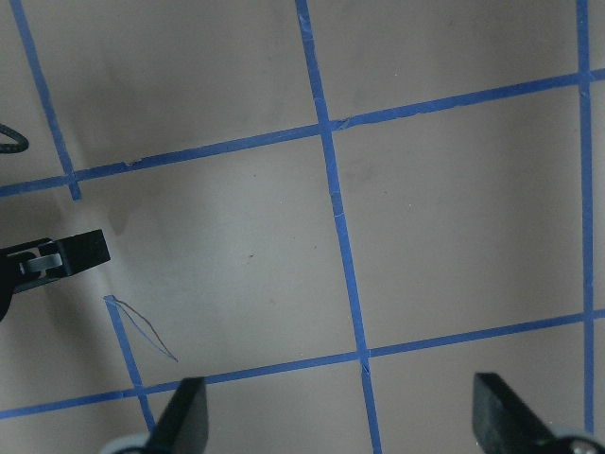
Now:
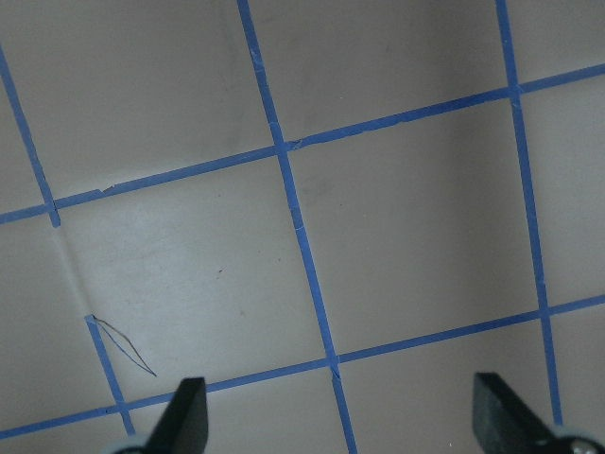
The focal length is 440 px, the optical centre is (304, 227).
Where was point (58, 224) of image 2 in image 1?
[78, 198]
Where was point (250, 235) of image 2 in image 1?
[285, 219]
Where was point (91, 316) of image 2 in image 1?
[111, 297]
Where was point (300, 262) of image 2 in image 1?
[336, 251]
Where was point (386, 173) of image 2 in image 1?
[437, 160]
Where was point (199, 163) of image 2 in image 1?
[235, 139]
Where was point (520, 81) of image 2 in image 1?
[592, 67]
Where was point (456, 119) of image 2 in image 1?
[518, 105]
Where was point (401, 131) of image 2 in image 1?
[457, 116]
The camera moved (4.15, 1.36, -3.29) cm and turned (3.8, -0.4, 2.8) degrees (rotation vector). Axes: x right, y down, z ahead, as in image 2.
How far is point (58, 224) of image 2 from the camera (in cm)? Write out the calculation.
Match in image 1: (78, 198)
Lens distortion: small
With the camera's turn undone = (78, 198) rotated by (-3.8, 0.4, -2.8) degrees = (82, 238)
Parallax in x = 82 - 58 = 24 px
Pixels from centre = 82 - 304 = -222 px
Depth = (focal length · move right - pixels from centre · move ahead) / parallax = (440 · 4.15 - (-222) · (-3.29)) / 24 = (1826 - 730.38) / 24 = 1095.62 / 24 = 45.7 cm
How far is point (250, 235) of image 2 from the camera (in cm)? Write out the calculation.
Match in image 1: (285, 219)
Lens distortion: small
With the camera's turn undone = (285, 219) rotated by (-3.8, 0.4, -2.8) degrees = (288, 249)
Parallax in x = 288 - 250 = 38 px
Pixels from centre = 288 - 304 = -16 px
Depth = (focal length · move right - pixels from centre · move ahead) / parallax = (440 · 4.15 - (-16) · (-3.29)) / 38 = (1826 - 52.64) / 38 = 1773.36 / 38 = 46.7 cm
